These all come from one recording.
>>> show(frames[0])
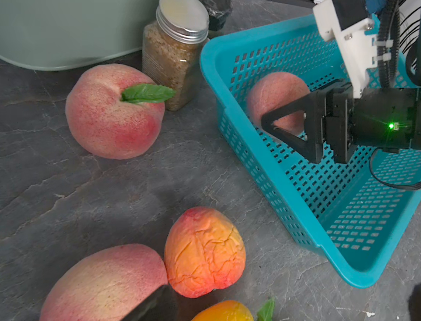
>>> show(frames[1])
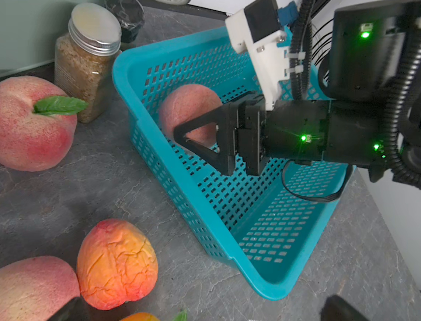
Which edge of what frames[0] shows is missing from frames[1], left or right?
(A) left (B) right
(A)
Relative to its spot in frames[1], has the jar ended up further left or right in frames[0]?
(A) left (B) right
(B)
